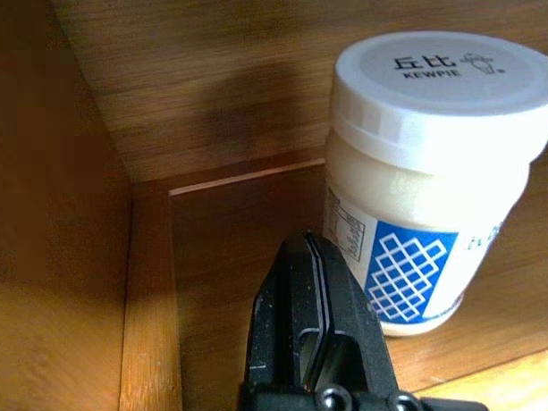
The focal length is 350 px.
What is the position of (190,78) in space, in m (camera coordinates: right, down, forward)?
(-0.045, -0.069, 0.192)

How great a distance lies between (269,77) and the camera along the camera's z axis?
0.663 ft

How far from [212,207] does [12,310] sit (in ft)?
0.450

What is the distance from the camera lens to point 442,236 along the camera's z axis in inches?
4.04

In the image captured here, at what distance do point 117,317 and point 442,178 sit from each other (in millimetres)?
141

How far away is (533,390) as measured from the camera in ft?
0.416

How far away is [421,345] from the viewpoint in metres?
0.142

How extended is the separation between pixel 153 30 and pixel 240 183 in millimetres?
98

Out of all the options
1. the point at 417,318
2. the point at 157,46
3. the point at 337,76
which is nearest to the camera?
the point at 337,76

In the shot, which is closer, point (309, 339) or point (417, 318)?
point (309, 339)

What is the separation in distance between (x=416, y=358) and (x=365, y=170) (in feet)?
0.286

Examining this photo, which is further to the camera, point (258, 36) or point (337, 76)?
point (258, 36)

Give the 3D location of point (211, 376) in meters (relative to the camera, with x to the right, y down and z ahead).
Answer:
(-0.026, 0.070, 0.143)

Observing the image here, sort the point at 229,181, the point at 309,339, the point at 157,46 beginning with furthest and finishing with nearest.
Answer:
the point at 229,181
the point at 157,46
the point at 309,339

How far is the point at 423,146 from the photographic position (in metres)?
0.084

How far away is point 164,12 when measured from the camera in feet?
0.549

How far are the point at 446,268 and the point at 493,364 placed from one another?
55 mm

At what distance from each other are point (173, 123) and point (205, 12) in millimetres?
64

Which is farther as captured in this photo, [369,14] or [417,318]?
[369,14]

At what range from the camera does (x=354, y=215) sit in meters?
0.113

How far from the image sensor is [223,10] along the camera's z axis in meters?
0.173

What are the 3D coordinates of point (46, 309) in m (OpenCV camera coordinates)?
(-0.064, 0.029, 0.098)

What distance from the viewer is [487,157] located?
0.084 meters
